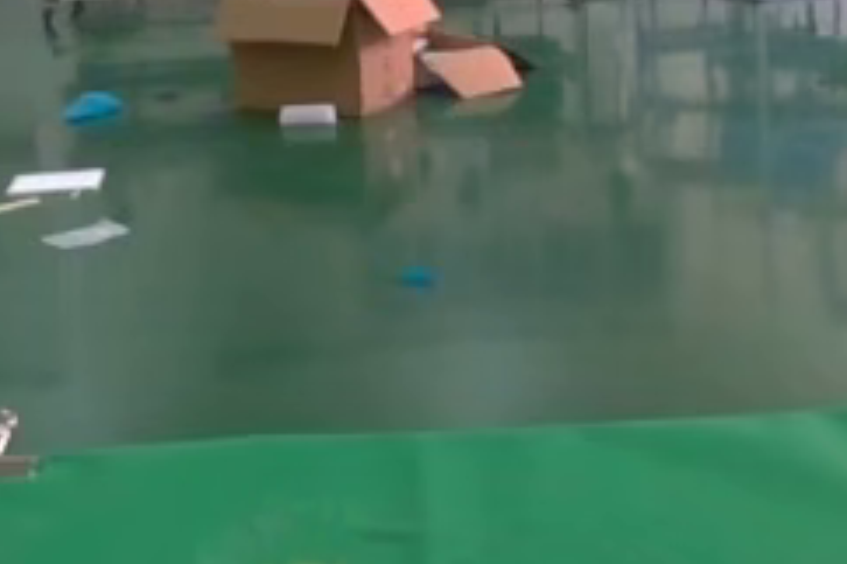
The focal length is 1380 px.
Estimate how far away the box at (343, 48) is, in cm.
458.0
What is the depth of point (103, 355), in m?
3.032
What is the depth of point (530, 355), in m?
2.942
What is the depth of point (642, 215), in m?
3.754
